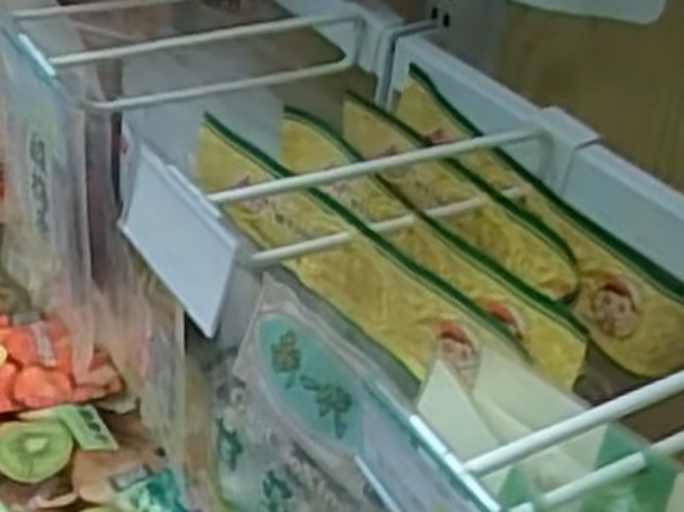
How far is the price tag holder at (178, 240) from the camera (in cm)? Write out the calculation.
Edge pixels: (138, 143), (211, 337)
Actual span ≈ 8.0 cm
Span in pixels = sqrt((211 - 138)^2 + (337 - 143)^2) = 207 px
Focal length ≈ 1150 px
Distance from the camera = focal length * actual span / span in pixels = 1150 * 8.0 / 207 = 44.4 cm
